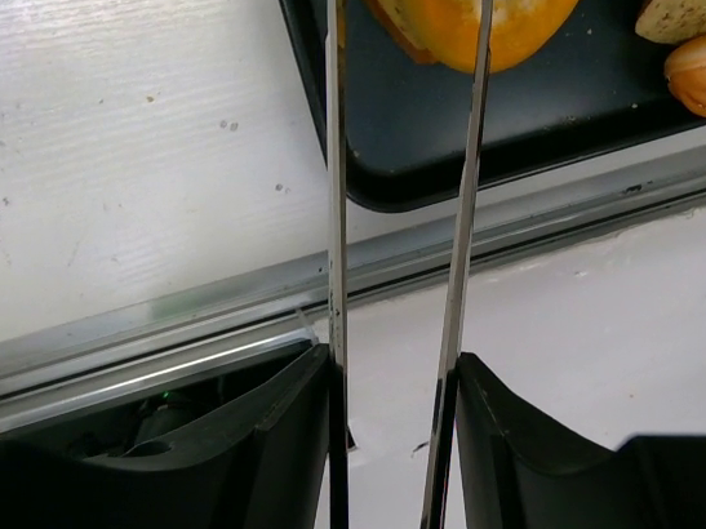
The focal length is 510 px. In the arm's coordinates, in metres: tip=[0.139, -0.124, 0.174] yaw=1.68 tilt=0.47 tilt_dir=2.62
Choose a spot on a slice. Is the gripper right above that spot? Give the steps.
Slice: pixel (678, 12)
Going straight down, the gripper lands at: (320, 194)
Offset right in the picture ≈ 0.196 m
Offset up in the picture ≈ 0.093 m
Picture right, in the arm's axes = (cos(yaw), sin(yaw)) = (cos(1.68), sin(1.68)) = (-0.109, 0.994)
Picture up, in the arm's axes = (-sin(yaw), cos(yaw)) = (-0.994, -0.109)
Move = offset right × picture right + offset up × picture up = 0.196 × (-0.109, 0.994) + 0.093 × (-0.994, -0.109) = (-0.114, 0.185) m
New position = tip + move = (0.139, -0.124) + (-0.114, 0.185) = (0.025, 0.061) m
Length of the move = √((-0.114)² + 0.185²) = 0.217 m
Lined up (within 0.02 m)? 0.217 ≥ 0.02, so no
